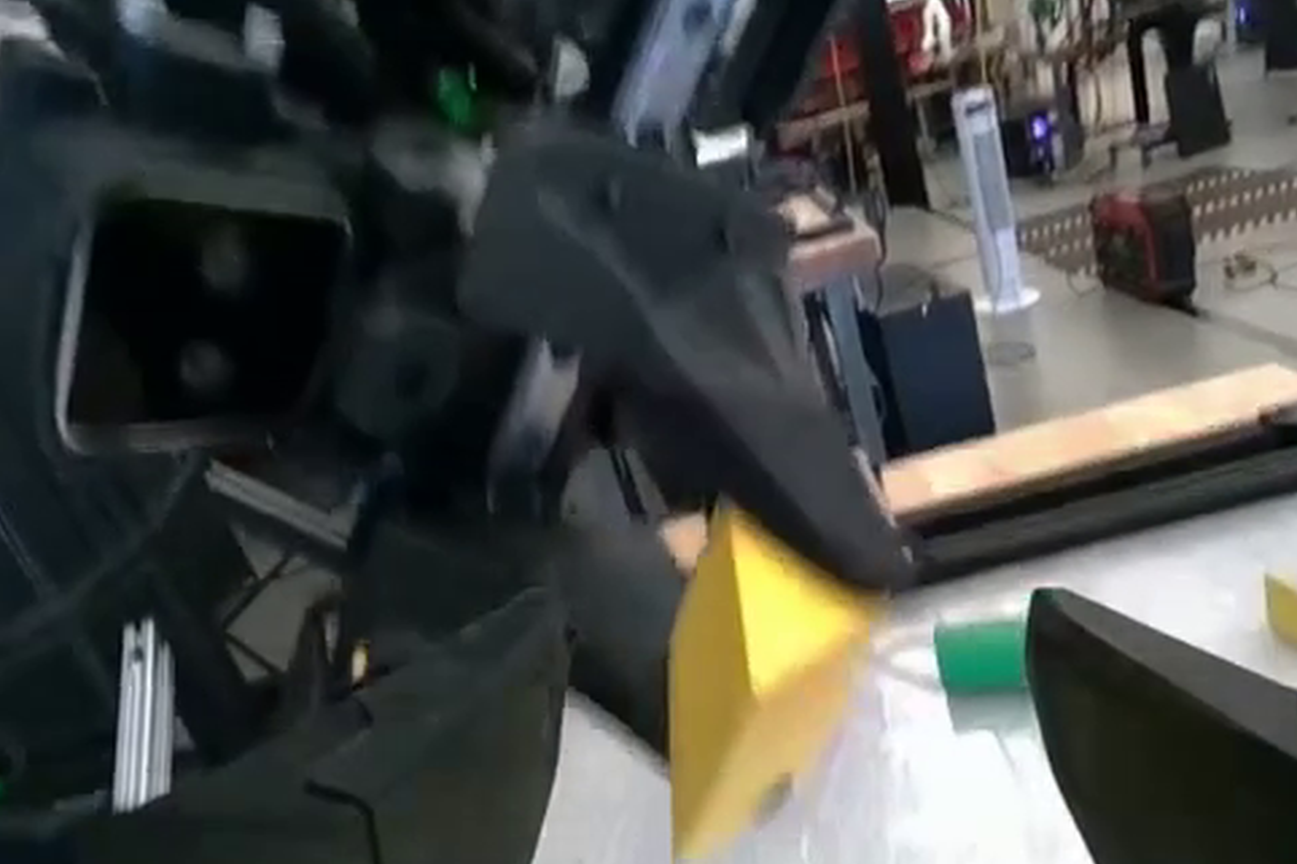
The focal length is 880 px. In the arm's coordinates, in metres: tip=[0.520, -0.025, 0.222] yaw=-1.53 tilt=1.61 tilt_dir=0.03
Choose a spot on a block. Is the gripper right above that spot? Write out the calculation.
Block: pixel (760, 668)
Spot straight below the gripper: (805, 646)
Error right in the image: about -0.006 m
Error up in the image: about -0.003 m
Image right, in the arm's axes = (cos(yaw), sin(yaw)) = (cos(-1.53), sin(-1.53)) = (0.041, -0.999)
Image up, in the arm's axes = (-sin(yaw), cos(yaw)) = (0.999, 0.041)
Move = error right * image right + error up * image up = -0.006 * (0.041, -0.999) + (-0.003) * (0.999, 0.041) = (-0.003, 0.006) m
Goal = tip + move = (0.520, -0.025) + (-0.003, 0.006) = (0.517, -0.019) m
Length of the move = sqrt((-0.003)^2 + 0.006^2) = 0.007 m
Lined up (within 0.02 m)? 0.007 < 0.02, so yes
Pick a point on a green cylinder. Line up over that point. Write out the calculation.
Green cylinder: pixel (988, 652)
Spot straight below the gripper: (805, 646)
Error right in the image: about 0.069 m
Error up in the image: about 0.267 m
Image right, in the arm's axes = (cos(yaw), sin(yaw)) = (cos(-1.53), sin(-1.53)) = (0.041, -0.999)
Image up, in the arm's axes = (-sin(yaw), cos(yaw)) = (0.999, 0.041)
Move = error right * image right + error up * image up = 0.069 * (0.041, -0.999) + 0.267 * (0.999, 0.041) = (0.270, -0.058) m
Goal = tip + move = (0.520, -0.025) + (0.270, -0.058) = (0.790, -0.083) m
Length of the move = sqrt(0.270^2 + (-0.058)^2) = 0.276 m
Lined up before moving (within 0.02 m)? 0.276 >= 0.02, so no
